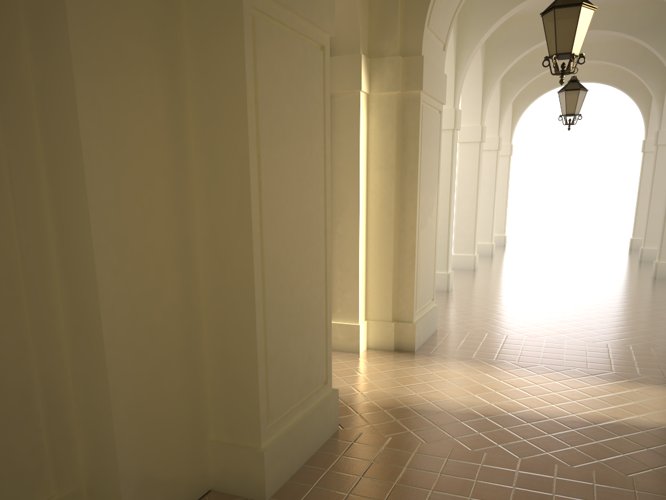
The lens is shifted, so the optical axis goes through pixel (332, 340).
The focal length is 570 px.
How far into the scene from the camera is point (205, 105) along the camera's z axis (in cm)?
383

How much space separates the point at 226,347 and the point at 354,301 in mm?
4152

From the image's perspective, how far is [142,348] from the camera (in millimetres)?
3666

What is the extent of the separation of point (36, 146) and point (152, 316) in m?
1.18

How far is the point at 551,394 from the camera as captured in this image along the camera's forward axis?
21.8 feet

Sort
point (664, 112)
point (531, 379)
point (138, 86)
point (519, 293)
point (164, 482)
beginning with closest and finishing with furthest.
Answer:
point (138, 86)
point (164, 482)
point (531, 379)
point (519, 293)
point (664, 112)

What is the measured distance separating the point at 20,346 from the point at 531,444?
14.2ft

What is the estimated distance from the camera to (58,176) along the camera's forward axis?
318 centimetres

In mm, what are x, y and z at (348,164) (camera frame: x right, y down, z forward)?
(208, -2401, 7751)

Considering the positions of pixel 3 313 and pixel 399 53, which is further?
pixel 399 53

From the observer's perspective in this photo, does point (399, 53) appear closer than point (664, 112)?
Yes

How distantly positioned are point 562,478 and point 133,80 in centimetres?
431

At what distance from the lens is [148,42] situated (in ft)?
11.4

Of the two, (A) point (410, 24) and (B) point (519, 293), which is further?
(B) point (519, 293)

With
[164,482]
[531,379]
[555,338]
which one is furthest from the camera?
[555,338]

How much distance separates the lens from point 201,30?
3.71 metres

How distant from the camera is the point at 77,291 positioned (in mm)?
3341

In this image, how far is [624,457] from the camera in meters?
5.09

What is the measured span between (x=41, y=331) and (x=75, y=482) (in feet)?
3.35

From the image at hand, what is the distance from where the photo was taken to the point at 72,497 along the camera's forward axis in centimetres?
356

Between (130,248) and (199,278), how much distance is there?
736 millimetres

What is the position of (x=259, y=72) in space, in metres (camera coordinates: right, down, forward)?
(-0.49, -1.80, 3.82)

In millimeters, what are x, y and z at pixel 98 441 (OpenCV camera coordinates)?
(-1473, 632, 3577)
